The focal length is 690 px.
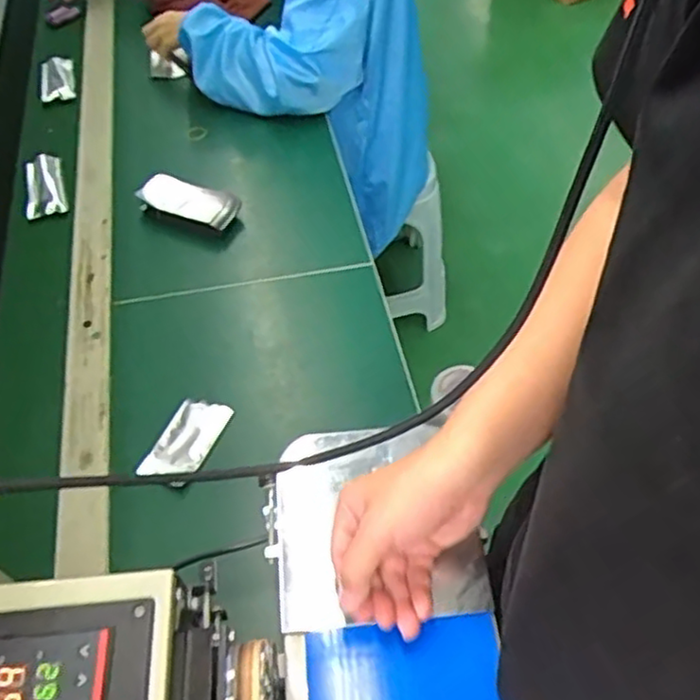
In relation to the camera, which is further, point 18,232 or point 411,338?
point 411,338

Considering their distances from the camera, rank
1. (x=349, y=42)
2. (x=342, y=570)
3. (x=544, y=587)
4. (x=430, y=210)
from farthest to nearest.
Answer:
1. (x=430, y=210)
2. (x=349, y=42)
3. (x=342, y=570)
4. (x=544, y=587)

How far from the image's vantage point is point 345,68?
3.577 feet

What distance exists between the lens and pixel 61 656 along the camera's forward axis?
376 millimetres

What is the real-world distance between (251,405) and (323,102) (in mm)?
561

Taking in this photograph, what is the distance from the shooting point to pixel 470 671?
1.642 ft

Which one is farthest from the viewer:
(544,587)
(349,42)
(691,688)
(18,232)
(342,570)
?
(349,42)

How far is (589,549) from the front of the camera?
1.031 ft

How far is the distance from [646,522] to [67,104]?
1.091m

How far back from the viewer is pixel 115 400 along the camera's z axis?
2.431 ft

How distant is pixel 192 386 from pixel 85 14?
928 mm

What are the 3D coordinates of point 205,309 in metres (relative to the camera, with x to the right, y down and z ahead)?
(-0.180, -0.050, 0.862)

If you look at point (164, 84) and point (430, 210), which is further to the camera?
point (430, 210)

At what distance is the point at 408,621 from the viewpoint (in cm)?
46.7

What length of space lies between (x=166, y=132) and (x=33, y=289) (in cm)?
35.9

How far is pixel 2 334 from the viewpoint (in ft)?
3.258

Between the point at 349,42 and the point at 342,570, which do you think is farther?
the point at 349,42

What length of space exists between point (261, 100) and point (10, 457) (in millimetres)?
664

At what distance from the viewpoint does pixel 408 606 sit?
474 millimetres

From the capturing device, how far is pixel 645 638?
0.290 m

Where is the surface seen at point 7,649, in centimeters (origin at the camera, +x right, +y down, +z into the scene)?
(-18.8, 16.4, 37.8)

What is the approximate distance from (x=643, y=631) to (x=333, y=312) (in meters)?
0.622

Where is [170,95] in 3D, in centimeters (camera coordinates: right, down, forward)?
(-29.9, -42.5, 115.1)
